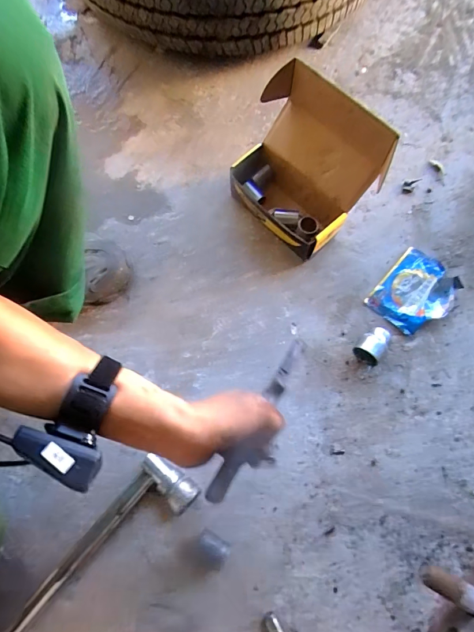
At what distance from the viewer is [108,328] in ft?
1.766

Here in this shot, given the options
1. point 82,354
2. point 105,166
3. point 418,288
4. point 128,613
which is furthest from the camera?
point 105,166

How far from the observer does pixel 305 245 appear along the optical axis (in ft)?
1.728

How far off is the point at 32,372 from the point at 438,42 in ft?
2.832

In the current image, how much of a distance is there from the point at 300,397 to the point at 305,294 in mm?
152

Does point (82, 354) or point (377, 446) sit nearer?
point (82, 354)

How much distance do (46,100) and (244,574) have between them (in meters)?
0.534

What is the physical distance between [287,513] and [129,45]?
0.811 metres

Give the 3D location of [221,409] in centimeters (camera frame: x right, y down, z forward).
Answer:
(-1.4, 8.5, 32.8)

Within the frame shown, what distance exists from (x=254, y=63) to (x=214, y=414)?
24.87 inches

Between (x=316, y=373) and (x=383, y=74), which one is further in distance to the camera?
(x=383, y=74)

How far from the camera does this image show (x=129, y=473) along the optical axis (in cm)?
48.4

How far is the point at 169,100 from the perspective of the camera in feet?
2.161

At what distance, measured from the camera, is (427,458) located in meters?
0.487

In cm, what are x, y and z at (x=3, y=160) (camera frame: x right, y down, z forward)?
(-14.8, -9.9, 22.9)

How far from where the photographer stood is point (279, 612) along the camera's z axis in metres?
0.442

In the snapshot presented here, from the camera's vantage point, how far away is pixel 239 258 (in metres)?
0.570

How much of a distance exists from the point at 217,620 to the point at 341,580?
6.32 inches

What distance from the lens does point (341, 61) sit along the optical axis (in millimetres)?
660

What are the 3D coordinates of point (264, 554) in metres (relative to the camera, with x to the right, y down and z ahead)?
(0.035, 0.305, 0.461)

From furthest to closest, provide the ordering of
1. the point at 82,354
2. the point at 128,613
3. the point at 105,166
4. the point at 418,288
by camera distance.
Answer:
the point at 105,166, the point at 418,288, the point at 128,613, the point at 82,354

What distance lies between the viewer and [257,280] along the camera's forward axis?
56.0cm

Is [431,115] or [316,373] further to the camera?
[431,115]
